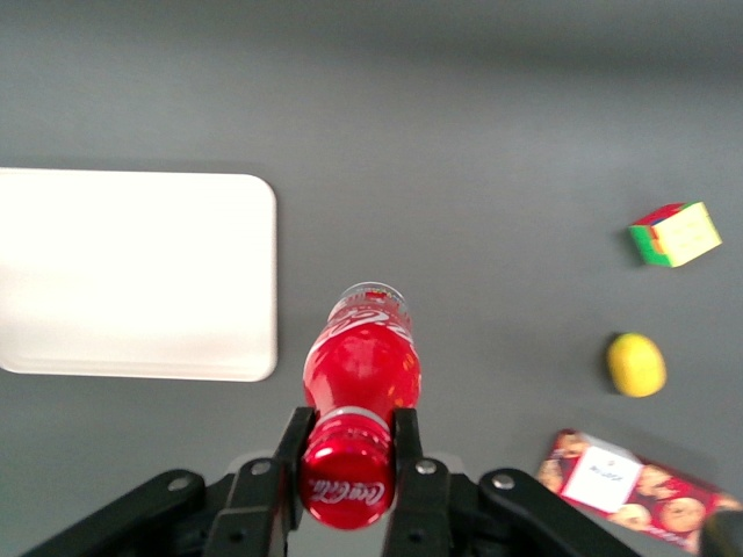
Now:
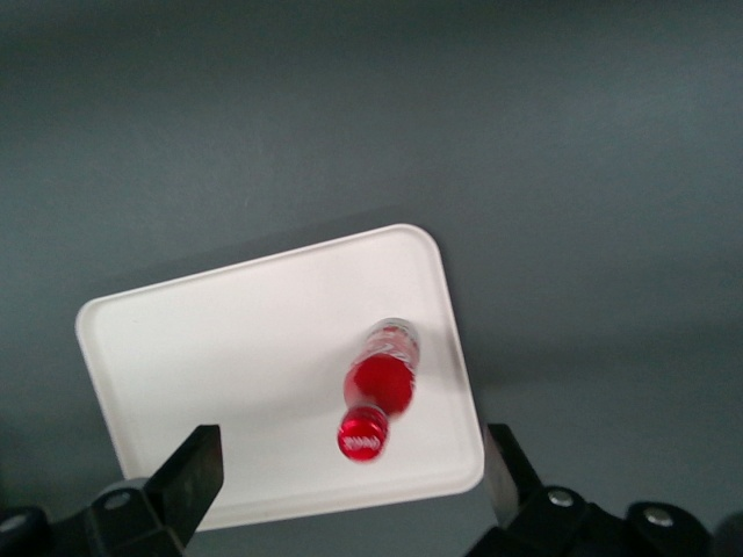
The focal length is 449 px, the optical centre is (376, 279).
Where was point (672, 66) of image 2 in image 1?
[453, 122]
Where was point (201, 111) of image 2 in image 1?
[123, 51]
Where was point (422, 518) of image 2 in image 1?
[217, 396]
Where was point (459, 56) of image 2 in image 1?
[318, 71]
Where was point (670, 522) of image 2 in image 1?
on the gripper
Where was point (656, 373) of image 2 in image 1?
hidden
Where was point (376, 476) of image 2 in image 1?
[191, 357]
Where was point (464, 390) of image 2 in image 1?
[268, 307]
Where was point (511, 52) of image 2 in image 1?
[353, 80]
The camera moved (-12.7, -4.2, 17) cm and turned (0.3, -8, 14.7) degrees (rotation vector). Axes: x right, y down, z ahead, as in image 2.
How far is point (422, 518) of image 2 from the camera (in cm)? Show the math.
Match in image 1: (217, 396)
Lens distortion: small
Corrected for the turn = (217, 396) rotated by (-0.3, 8, -14.7) degrees = (317, 422)
Shift in x = 317 - 422 = -105 px
Pixels from centre = 317 - 376 = -59 px
Depth = (focal length × move right - pixels from centre × move ahead) / shift = (449 × (-12.7) - (-59) × 17) / (-105) = (-5702.3 - (-1003)) / (-105) = -4699.3 / (-105) = 44.8 cm
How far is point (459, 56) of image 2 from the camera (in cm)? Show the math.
Match in image 1: (318, 71)
Lens distortion: small
Corrected for the turn = (318, 71) rotated by (-0.3, 8, -14.7) degrees = (331, 90)
Shift in x = 331 - 459 = -128 px
Pixels from centre = 331 - 376 = -45 px
Depth = (focal length × move right - pixels from centre × move ahead) / shift = (449 × (-12.7) - (-45) × 17) / (-128) = (-5702.3 - (-765)) / (-128) = -4937.3 / (-128) = 38.6 cm
